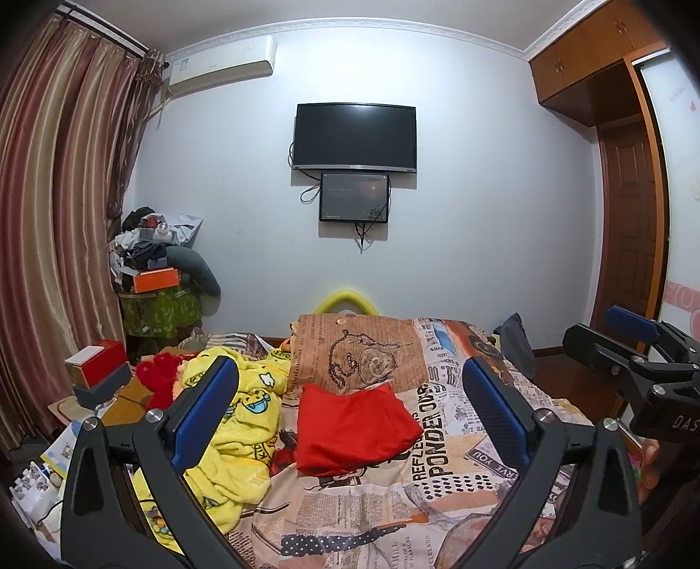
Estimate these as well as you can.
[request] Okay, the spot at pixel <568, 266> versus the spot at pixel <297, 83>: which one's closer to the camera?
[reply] Weighing the spot at pixel <568, 266> against the spot at pixel <297, 83> for camera distance, the nearer is the spot at pixel <297, 83>.
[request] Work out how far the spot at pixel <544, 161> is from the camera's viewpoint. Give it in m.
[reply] The camera is separated from the spot at pixel <544, 161> by 1.44 meters.
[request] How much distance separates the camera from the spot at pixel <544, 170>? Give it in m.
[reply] As far as I can tell, the spot at pixel <544, 170> is 1.45 meters from the camera.
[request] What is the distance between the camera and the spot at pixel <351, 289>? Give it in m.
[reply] The picture puts the spot at pixel <351, 289> at a depth of 1.64 meters.
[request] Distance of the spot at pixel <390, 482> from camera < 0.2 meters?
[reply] no
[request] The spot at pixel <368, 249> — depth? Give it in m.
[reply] In camera coordinates, the spot at pixel <368, 249> has a depth of 1.59 meters.
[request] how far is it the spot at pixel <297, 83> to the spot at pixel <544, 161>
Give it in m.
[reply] The direct distance between the spot at pixel <297, 83> and the spot at pixel <544, 161> works out to 1.81 meters.
